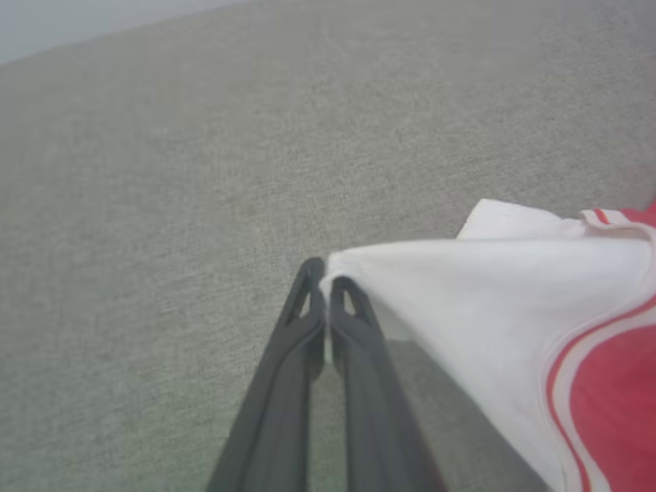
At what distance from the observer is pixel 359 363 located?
71mm

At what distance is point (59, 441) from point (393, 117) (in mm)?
222

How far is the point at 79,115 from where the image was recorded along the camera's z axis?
0.256 metres

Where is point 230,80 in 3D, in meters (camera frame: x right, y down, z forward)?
(-0.067, -0.115, 0.254)

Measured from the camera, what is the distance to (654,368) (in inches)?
4.69

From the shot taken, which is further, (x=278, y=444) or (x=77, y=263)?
(x=77, y=263)

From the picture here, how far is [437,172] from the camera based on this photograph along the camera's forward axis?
0.189 metres

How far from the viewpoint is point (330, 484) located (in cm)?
13.1

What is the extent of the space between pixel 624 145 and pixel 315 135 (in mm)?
171

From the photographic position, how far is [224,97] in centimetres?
24.3

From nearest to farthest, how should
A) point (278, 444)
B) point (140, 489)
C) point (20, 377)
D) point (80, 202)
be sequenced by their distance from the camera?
point (278, 444) → point (140, 489) → point (20, 377) → point (80, 202)

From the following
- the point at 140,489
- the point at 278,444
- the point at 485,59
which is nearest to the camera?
the point at 278,444

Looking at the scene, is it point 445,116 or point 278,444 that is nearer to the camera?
point 278,444

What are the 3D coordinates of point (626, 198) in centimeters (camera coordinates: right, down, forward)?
(14.8, -2.3, 17.0)

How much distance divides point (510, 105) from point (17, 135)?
32.6 cm

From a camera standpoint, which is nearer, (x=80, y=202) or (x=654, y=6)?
(x=80, y=202)

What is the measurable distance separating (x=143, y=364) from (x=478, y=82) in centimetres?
23.9

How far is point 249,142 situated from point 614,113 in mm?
214

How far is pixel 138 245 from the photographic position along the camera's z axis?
18.6 cm

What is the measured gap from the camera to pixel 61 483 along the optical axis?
138mm

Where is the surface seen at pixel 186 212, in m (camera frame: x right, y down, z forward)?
(-0.073, -0.017, 0.193)

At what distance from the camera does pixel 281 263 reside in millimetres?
172

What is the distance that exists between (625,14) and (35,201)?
424 millimetres
